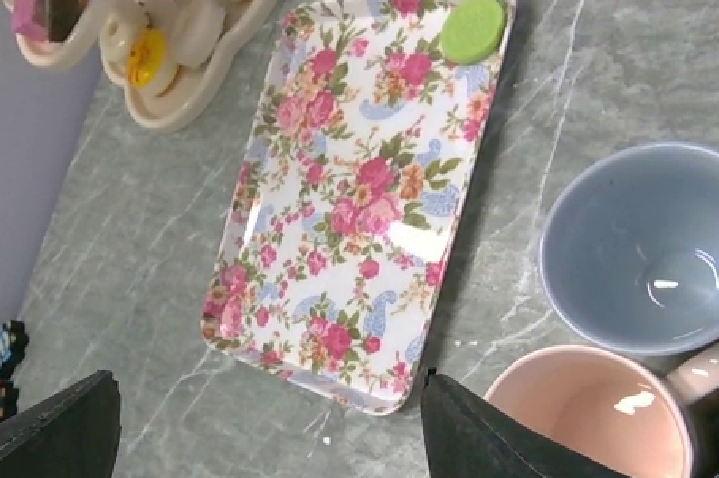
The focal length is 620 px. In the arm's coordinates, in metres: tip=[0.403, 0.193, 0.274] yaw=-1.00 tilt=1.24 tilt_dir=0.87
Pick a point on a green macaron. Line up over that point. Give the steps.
Green macaron: at (475, 26)
Where the gripper would land: (590, 432)
Gap right in the image ≈ -0.039 m
Gap up in the image ≈ 0.265 m
Image right, in the arm's axes = (cos(yaw), sin(yaw)) = (cos(-1.00), sin(-1.00)) = (0.540, -0.841)
Image up, in the arm's axes = (-sin(yaw), cos(yaw)) = (0.841, 0.540)
Move = gap right · image right + gap up · image up = -0.039 · (0.540, -0.841) + 0.265 · (0.841, 0.540) = (0.202, 0.176) m
New position = tip + move = (0.403, 0.193) + (0.202, 0.176) = (0.605, 0.369) m
Length of the move = √(0.202² + 0.176²) = 0.268 m
Lined up before moving (within 0.02 m)? 0.268 ≥ 0.02, so no
